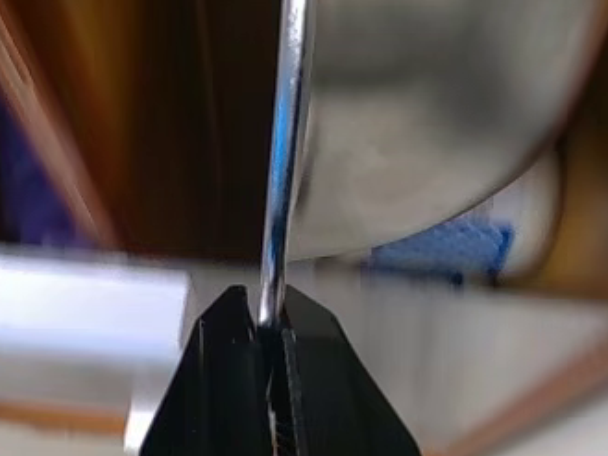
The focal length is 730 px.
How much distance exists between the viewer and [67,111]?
0.172m

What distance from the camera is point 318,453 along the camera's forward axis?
0.073 m

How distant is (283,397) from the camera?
80 mm

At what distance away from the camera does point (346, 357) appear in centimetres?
8.6

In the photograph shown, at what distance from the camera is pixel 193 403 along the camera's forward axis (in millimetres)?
78

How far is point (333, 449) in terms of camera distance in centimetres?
7.3
